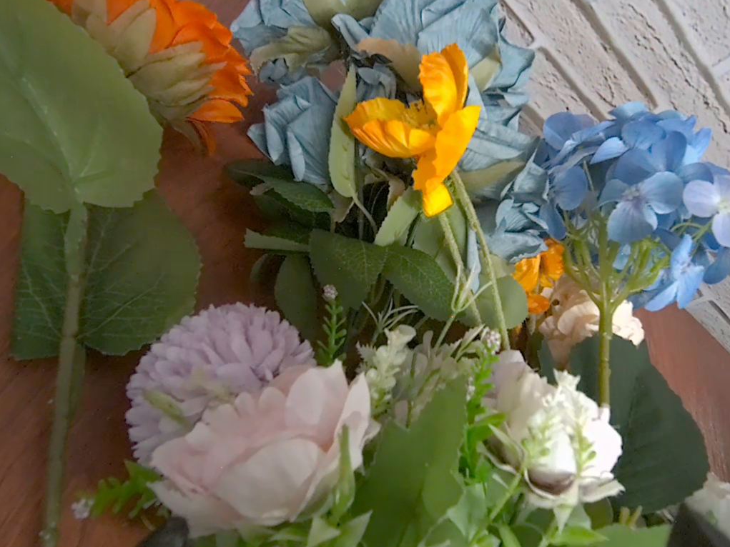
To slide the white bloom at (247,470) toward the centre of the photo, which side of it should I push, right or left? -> Left.
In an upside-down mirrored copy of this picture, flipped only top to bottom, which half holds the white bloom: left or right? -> Left.
